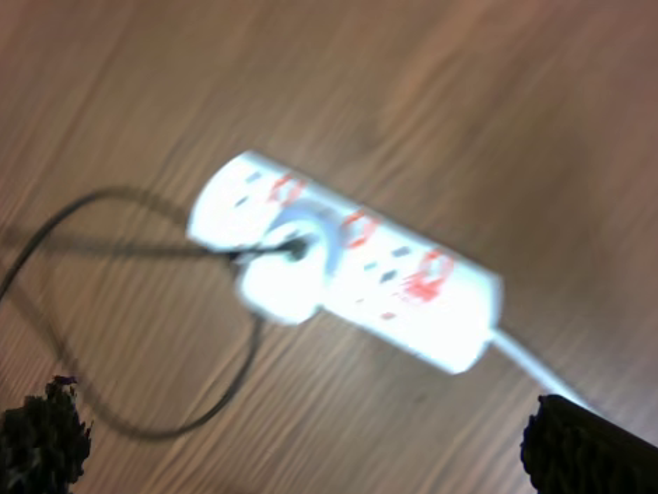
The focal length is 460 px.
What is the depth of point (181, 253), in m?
0.34
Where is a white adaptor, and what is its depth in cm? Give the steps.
Location: (373, 273)
Opposite edges: (196, 201), (576, 393)
Span in pixels = √((576 − 196)² + (393 − 201)²) = 426 px
Physical span ≈ 28.1 cm
Distance = focal length × physical span / span in pixels = 460 × 28.1 / 426 = 30.3 cm
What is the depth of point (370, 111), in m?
0.31
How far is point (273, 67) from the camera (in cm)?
32.2
